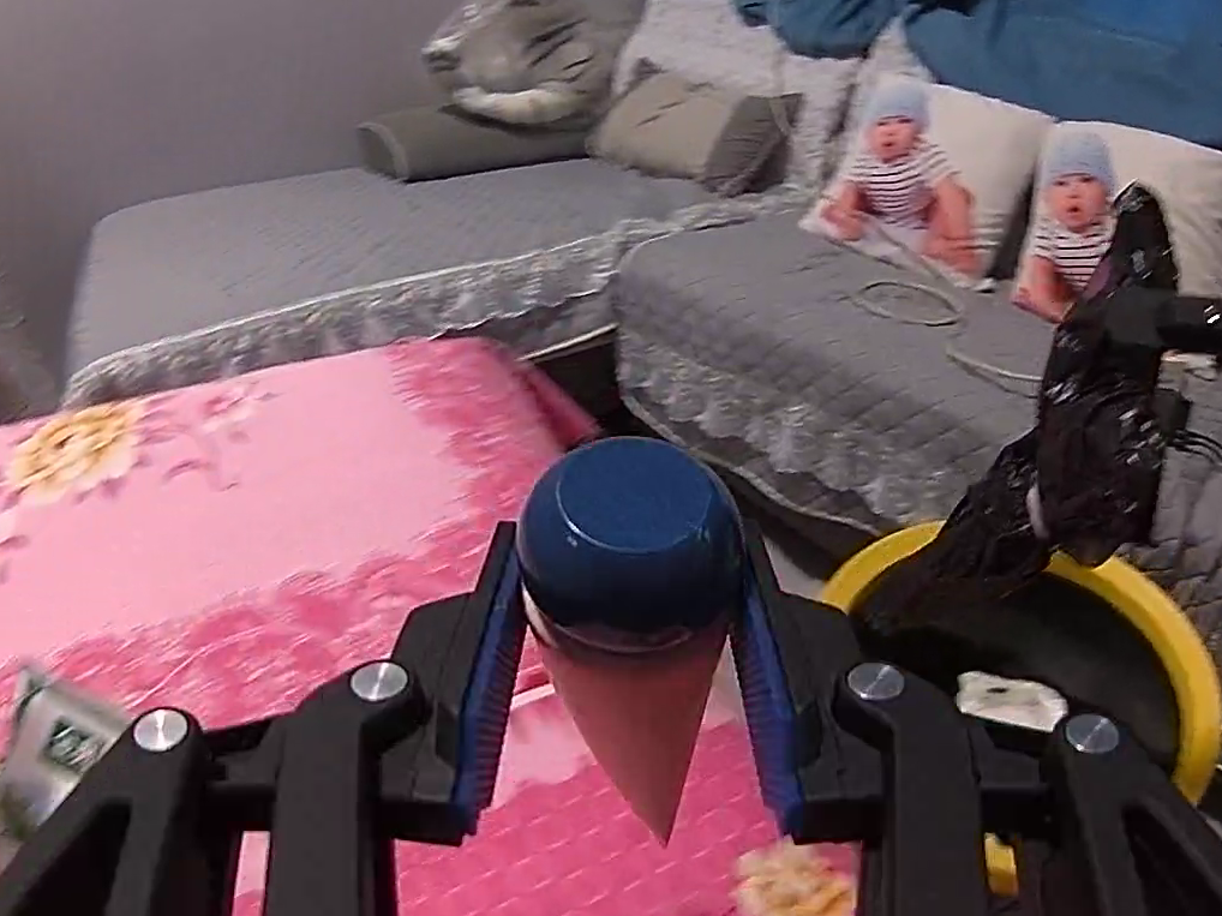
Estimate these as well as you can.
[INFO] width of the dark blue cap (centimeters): 3.2
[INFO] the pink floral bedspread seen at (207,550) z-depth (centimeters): 38.3
